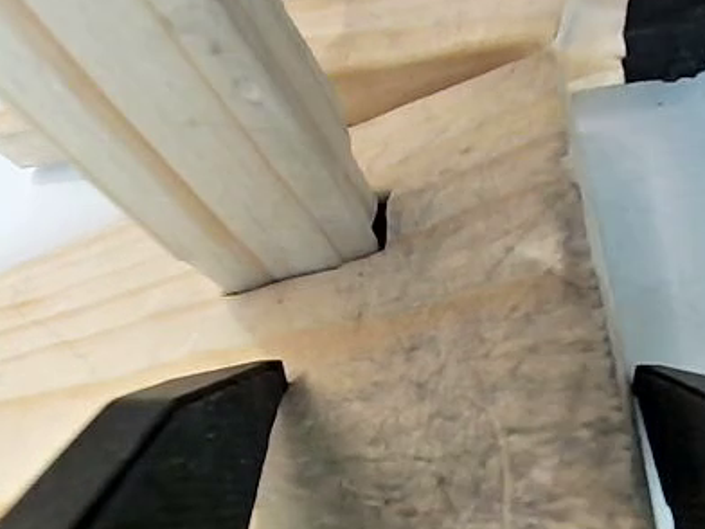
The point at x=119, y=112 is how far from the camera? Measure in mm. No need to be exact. 90
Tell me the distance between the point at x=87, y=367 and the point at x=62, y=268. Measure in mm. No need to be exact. 38
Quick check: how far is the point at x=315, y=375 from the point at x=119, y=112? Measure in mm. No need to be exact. 51
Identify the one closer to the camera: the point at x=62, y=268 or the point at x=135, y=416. point at x=135, y=416
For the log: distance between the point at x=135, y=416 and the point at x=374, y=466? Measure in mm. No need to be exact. 37
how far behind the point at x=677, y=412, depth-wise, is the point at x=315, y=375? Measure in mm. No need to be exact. 35
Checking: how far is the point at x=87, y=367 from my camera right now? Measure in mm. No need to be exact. 137
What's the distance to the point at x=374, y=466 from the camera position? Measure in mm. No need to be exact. 88
